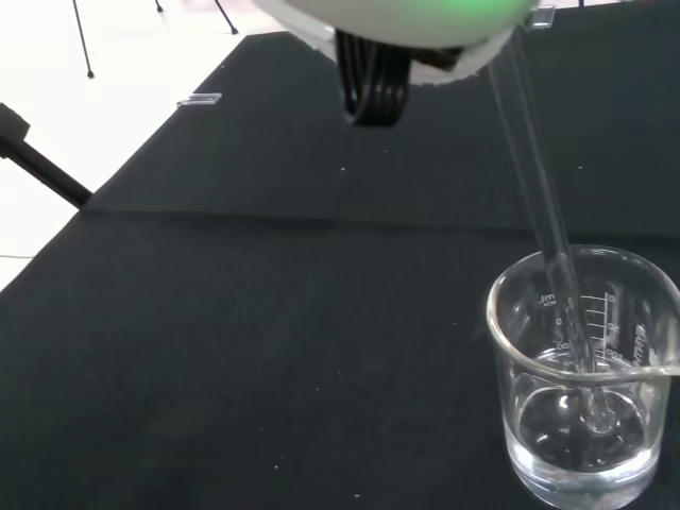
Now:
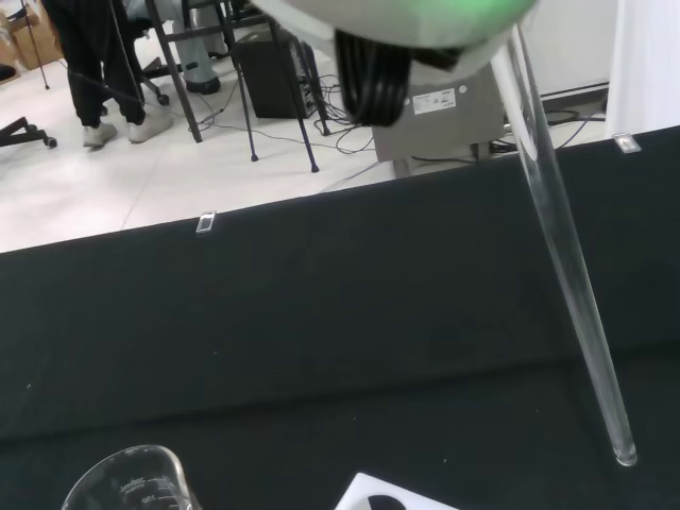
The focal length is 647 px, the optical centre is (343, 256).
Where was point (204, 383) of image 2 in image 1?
[570, 200]
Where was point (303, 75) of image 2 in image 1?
out of view
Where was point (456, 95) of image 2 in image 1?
out of view
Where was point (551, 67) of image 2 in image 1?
out of view
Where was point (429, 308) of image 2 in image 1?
out of view
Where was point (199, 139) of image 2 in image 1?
out of view
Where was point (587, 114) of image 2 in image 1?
out of view
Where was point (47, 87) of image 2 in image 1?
out of view
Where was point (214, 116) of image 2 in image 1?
out of view
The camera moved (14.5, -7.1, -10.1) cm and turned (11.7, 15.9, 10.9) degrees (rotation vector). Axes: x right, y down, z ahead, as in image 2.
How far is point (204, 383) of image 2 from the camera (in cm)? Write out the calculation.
Match in image 1: (570, 200)
Lens distortion: small
With the camera's turn undone = (570, 200) rotated by (-11.7, -15.9, -10.9) degrees = (381, 309)
Parallax in x = 381 - 204 = 177 px
Pixels from centre = 381 - 343 = 38 px
Depth = (focal length · move right - pixels from centre · move ahead) / parallax = (647 · 14.5 - 38 · (-10.1)) / 177 = (9381.5 - (-383.8)) / 177 = 9765.3 / 177 = 55.2 cm
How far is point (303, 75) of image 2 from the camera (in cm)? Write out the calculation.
Match in image 1: out of view, so can't triangulate
Estimated depth ≈ 300.7 cm
